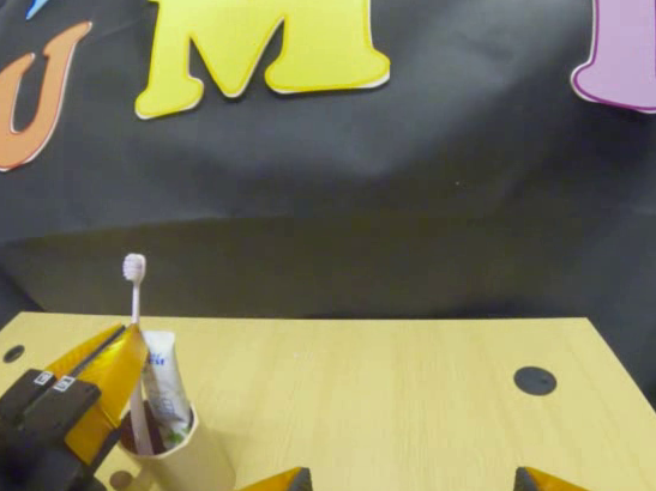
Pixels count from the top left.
How much farther from the viewer is the wooden table at (x=385, y=388) than the white toothpaste tube at (x=163, y=391)?
1) 22.9 cm
2) 12.6 cm
3) 41.7 cm
2)
What depth does the camera see the white cup at (x=191, y=466) at?
1) 5.2 cm
2) 23.3 cm
3) 11.0 cm
2)
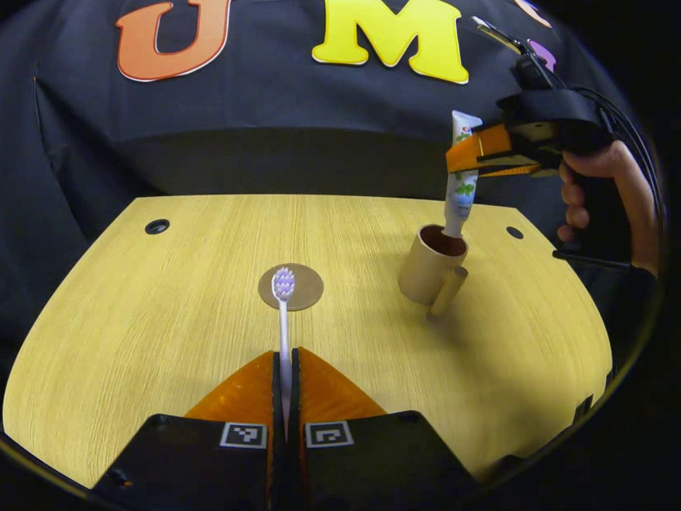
What depth does the camera see the tan cup at (x=431, y=267) at?
1) 31.9 cm
2) 53.9 cm
1)
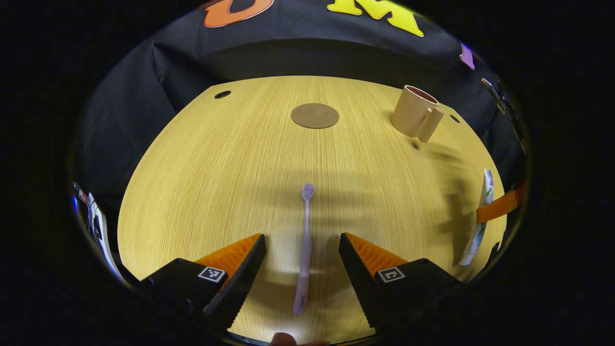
What depth does the camera see the wooden desktop at (x=226, y=173) at?
1) 3.6 cm
2) 9.8 cm
3) 16.2 cm
4) 5.9 cm
3)
